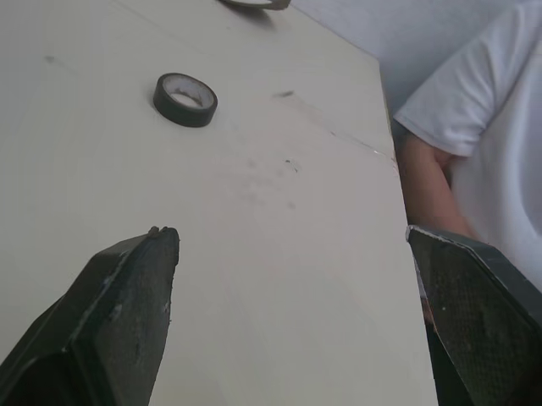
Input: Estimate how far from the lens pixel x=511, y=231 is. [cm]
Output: Approximately 48.2 cm.
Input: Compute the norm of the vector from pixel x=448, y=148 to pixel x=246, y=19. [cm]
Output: I'd say 37.2 cm.
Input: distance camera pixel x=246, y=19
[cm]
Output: It's 46.7 cm away.
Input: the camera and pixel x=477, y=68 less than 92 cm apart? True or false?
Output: true
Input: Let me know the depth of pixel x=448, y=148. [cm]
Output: The camera is 54.9 cm from pixel x=448, y=148.
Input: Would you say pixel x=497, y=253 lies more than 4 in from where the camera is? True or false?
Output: false
